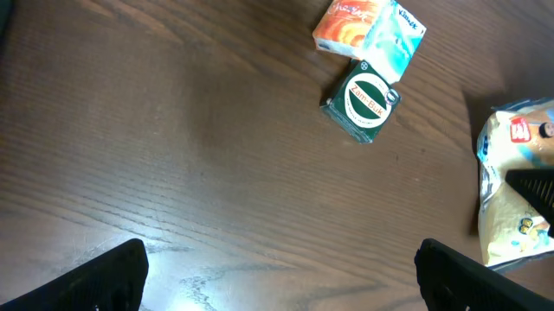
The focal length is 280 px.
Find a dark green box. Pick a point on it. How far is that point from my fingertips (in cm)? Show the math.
Where the fingertips would meet: at (276, 255), depth ≈ 9.5 cm
Dark green box: at (360, 104), depth ≈ 28.5 cm
Forward = object depth − fingertip depth = 28.5 − 9.5 = 19.0 cm
Right of the fingertips ≈ 8.3 cm
Down from the fingertips ≈ -8.6 cm
Distance = √(forward² + right² + down²) = √(19.0² + 8.3² + (-8.6)²) = 22.4 cm
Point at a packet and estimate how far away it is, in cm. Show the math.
Pixel: (516, 136)
Opposite edges: (515, 103), (515, 259)
Size in pixels = 259 − 103 = 156 px
True size ≈ 18.8 cm
Distance = focal length × true size / size in pixels = 280 × 18.8 / 156 = 33.7 cm
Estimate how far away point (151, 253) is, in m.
0.26
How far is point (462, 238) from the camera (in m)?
0.35
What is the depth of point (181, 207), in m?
0.26
